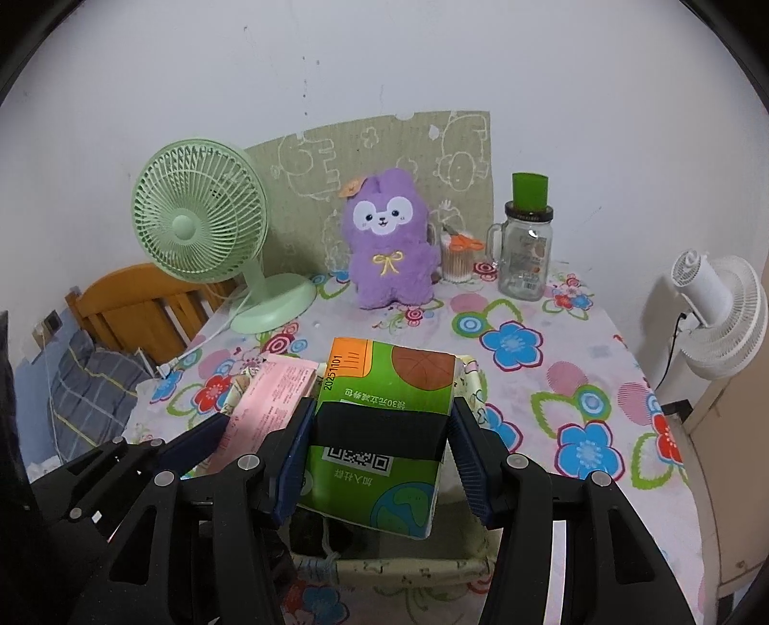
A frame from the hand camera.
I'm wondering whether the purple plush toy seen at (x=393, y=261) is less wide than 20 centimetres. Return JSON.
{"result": true}
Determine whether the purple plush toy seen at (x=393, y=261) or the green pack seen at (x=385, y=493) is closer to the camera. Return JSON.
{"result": "green pack"}
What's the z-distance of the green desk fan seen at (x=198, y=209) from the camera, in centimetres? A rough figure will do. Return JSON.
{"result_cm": 29}
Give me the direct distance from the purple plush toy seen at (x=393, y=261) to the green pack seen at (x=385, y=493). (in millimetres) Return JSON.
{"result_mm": 364}
